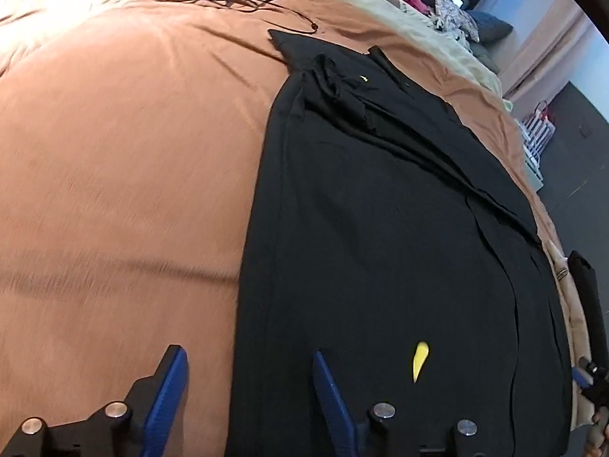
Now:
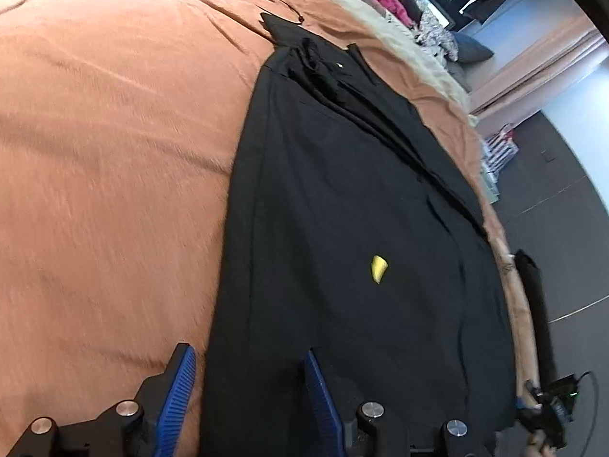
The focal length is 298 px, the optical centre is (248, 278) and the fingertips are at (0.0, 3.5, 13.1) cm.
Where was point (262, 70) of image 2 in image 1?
[272, 110]
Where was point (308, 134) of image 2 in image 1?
[332, 194]
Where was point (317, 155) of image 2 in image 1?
[345, 220]
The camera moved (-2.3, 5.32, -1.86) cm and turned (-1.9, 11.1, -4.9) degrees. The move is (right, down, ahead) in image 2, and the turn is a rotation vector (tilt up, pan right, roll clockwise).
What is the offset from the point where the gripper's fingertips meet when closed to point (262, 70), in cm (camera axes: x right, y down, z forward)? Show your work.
In image 1: (272, 110)
Lens distortion: noticeable, but triangulation still works here
With the camera's turn undone = (272, 110) rotated by (1.9, -11.1, 4.9) degrees = (229, 97)
Shift in x = 229 − 262 = -33 px
Pixels from centre = 229 − 248 = -19 px
Depth = (focal length × move right − pixels from centre × move ahead) ÷ shift = (298 × (-2.3) − (-19) × (-1.86)) ÷ (-33) = (-685.4 − 35.34) ÷ (-33) = -720.74 ÷ (-33) = 21.8 cm
Right of the camera ≈ 1.3 cm
Down from the camera ≈ -18.5 cm
From the fingertips = (right, down, depth) − fingertips = (1.3, -18.5, 21.8) − (0.0, 3.5, 13.1) = (1.3, -22.0, 8.7) cm
Between the fingers? no
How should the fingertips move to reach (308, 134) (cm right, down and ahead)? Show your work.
In image 1: (332, 194)
Lens distortion: too large to triangulate
Depth ≈ 21.1 cm
Right of the camera ≈ 4.7 cm
Down from the camera ≈ -11.3 cm
From the fingertips = (right, down, depth) − fingertips = (4.7, -11.3, 21.1) − (0.0, 3.5, 13.1) = (4.7, -14.8, 8.0) cm
Between the fingers? no
